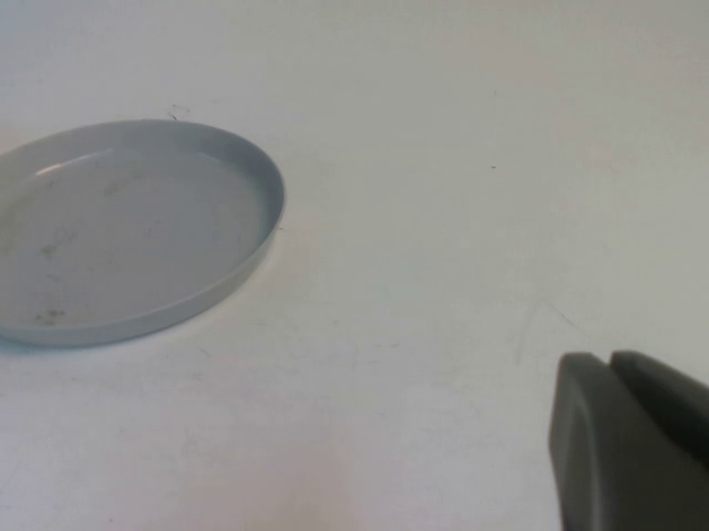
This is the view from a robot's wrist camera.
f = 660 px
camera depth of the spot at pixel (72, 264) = 35 centimeters.
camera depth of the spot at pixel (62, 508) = 25 centimeters.
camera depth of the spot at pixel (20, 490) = 25 centimeters.
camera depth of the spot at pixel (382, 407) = 28 centimeters.
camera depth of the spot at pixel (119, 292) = 33 centimeters.
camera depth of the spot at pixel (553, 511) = 25 centimeters.
